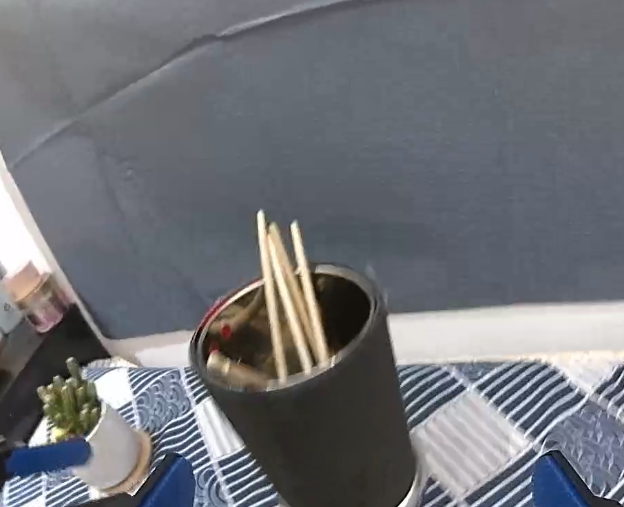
Of point column 530, row 375 and point column 185, row 431, the shallower in depth is point column 530, row 375.
The camera is separated from point column 210, row 23 by 32 centimetres.
The distance from the camera to point column 155, row 298 comes out to 52 centimetres.
Measured from the camera, point column 382, row 88 is 32 centimetres away.
